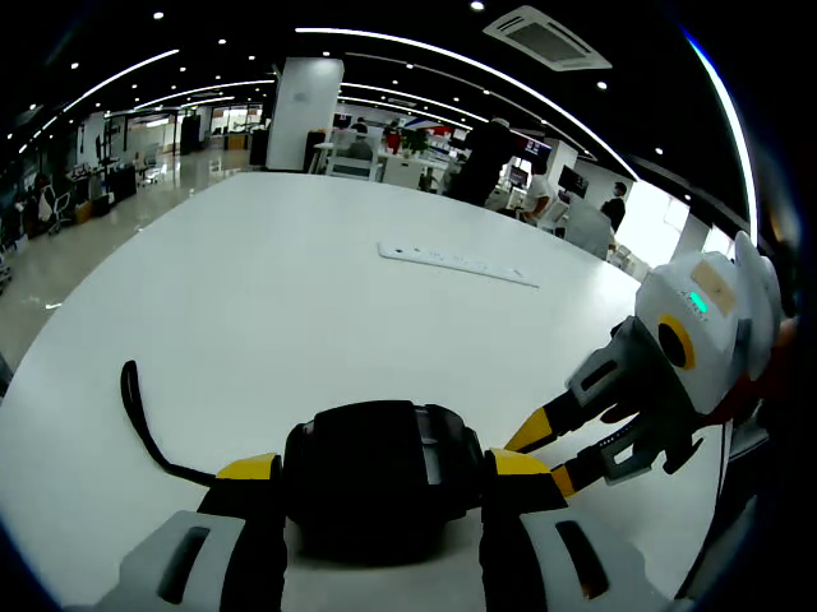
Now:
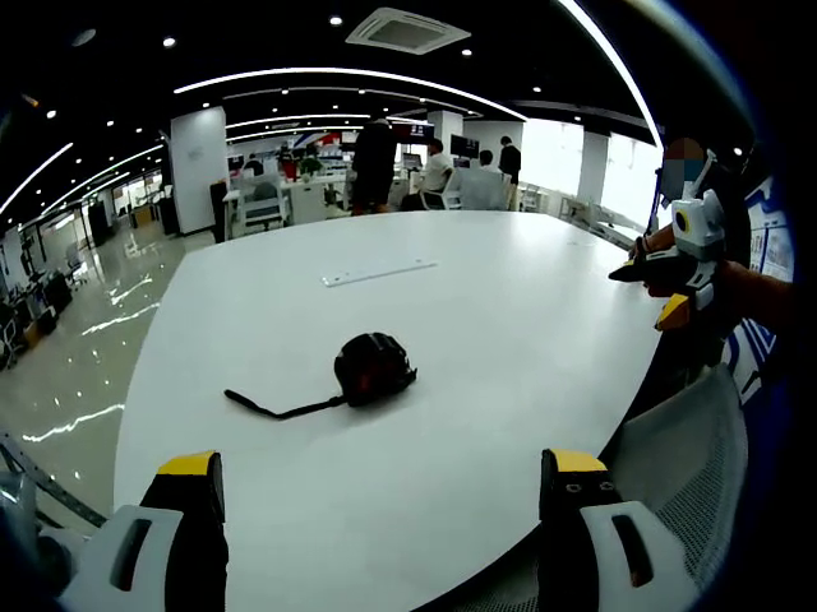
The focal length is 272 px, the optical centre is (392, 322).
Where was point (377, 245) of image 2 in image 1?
[466, 234]
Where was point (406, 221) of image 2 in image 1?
[506, 224]
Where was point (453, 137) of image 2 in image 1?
[566, 168]
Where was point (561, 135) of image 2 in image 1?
[666, 209]
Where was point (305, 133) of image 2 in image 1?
[419, 116]
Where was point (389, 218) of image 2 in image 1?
[487, 214]
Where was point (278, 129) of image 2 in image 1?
[394, 104]
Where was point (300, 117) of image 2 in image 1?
[419, 99]
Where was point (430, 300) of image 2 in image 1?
[528, 338]
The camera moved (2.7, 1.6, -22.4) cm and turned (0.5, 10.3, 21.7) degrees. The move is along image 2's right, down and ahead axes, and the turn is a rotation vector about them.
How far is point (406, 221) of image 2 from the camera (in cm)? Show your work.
Same point in image 1: (506, 224)
Lens distortion: too large to triangulate
Estimated depth ≈ 106.5 cm
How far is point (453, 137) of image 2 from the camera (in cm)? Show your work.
Same point in image 1: (566, 168)
Lens distortion: too large to triangulate
Estimated depth ≈ 359.7 cm
